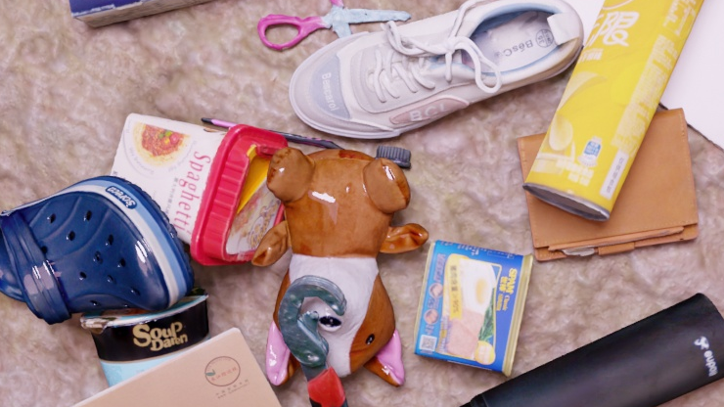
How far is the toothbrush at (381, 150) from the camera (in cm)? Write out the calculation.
Opposite edges: (202, 117), (410, 163)
Real size across the view ≈ 18.3 cm
Apparent size = √((410 - 202)² + (163 - 117)²) = 213 px
Focal length ≈ 900 px
Distance from the camera = focal length · real size / apparent size = 900 · 18.3 / 213 = 77.3 cm
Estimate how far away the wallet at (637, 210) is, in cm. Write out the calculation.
Opposite edges: (526, 202), (692, 171)
Real size across the view ≈ 13.7 cm
Apparent size = √((692 - 526)² + (202 - 171)²) = 169 px
Distance from the camera = focal length · real size / apparent size = 900 · 13.7 / 169 = 73.0 cm
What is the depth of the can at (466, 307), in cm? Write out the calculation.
Opposite edges: (481, 247), (460, 363)
Real size across the view ≈ 9.8 cm
Apparent size = √((481 - 460)² + (363 - 247)²) = 118 px
Distance from the camera = focal length · real size / apparent size = 900 · 9.8 / 118 = 74.7 cm
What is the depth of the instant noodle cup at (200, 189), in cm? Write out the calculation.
Opposite edges: (118, 145), (288, 145)
Real size across the view ≈ 14.2 cm
Apparent size = 288 - 118 = 170 px
Distance from the camera = focal length · real size / apparent size = 900 · 14.2 / 170 = 75.2 cm
